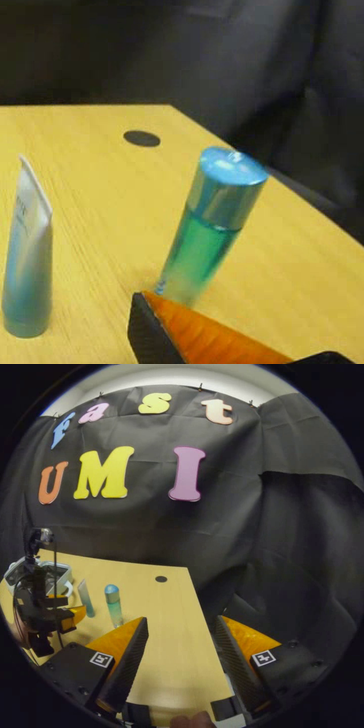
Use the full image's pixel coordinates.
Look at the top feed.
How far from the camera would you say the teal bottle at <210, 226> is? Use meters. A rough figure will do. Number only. 0.19
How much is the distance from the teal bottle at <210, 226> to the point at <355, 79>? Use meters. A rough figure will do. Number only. 0.61
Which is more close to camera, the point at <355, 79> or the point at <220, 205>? point at <220, 205>
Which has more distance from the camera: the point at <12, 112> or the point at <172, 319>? point at <12, 112>
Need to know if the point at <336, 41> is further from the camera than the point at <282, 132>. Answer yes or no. No
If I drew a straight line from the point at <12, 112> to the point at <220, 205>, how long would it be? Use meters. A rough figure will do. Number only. 0.41
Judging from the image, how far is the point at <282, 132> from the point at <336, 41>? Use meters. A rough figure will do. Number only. 0.26
